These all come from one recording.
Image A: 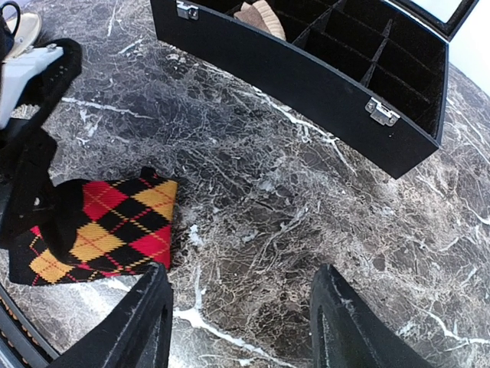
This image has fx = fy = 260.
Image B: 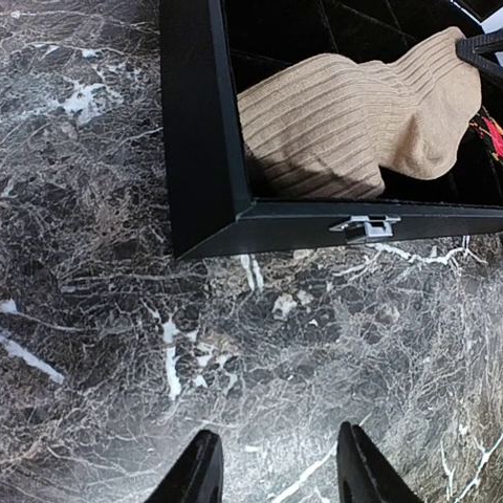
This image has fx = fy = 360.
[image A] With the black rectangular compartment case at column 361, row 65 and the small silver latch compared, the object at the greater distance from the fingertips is the black rectangular compartment case.
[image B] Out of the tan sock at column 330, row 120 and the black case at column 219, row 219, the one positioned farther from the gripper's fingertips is the tan sock.
